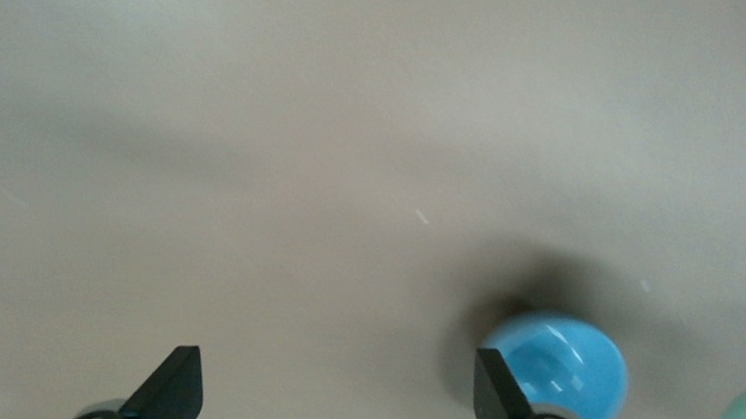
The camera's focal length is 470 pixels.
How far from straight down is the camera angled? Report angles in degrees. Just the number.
17
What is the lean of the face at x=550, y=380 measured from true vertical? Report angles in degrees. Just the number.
59
